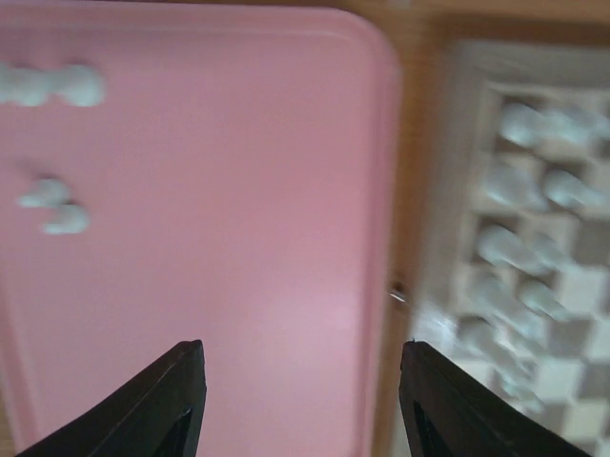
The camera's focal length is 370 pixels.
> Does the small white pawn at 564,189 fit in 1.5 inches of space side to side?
Yes
